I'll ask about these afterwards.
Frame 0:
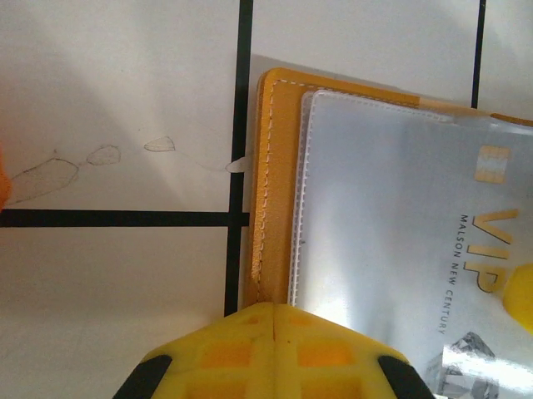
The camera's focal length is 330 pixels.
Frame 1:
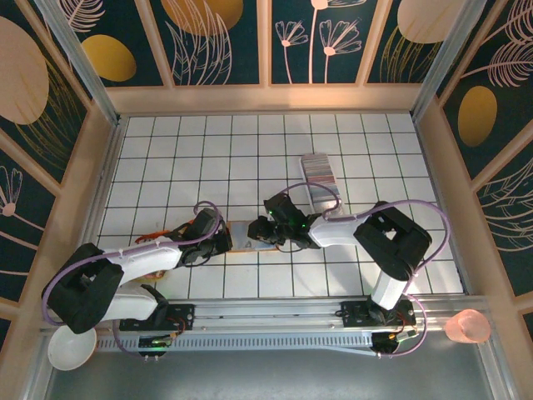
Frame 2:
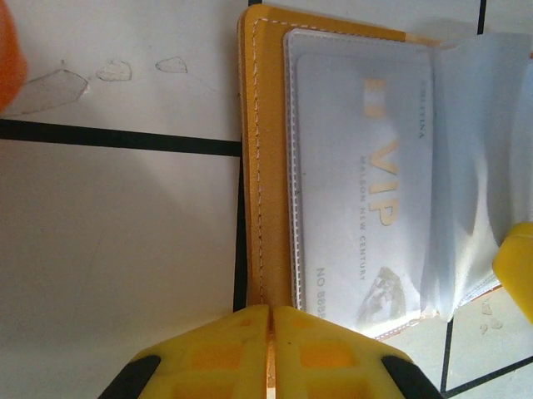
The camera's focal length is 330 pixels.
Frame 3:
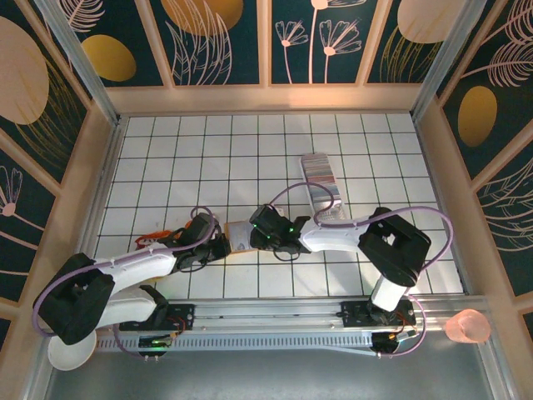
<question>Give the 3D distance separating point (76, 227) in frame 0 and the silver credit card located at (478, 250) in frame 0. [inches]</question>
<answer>5.2</answer>
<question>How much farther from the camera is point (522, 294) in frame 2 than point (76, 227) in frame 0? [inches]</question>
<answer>1.1</answer>
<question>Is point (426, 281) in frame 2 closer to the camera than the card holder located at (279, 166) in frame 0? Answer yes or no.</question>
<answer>no</answer>
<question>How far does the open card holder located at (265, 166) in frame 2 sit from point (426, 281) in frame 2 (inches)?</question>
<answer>3.0</answer>
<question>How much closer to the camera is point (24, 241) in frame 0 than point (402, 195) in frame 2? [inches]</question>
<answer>1.3</answer>
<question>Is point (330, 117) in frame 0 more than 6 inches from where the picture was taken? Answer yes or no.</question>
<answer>no</answer>
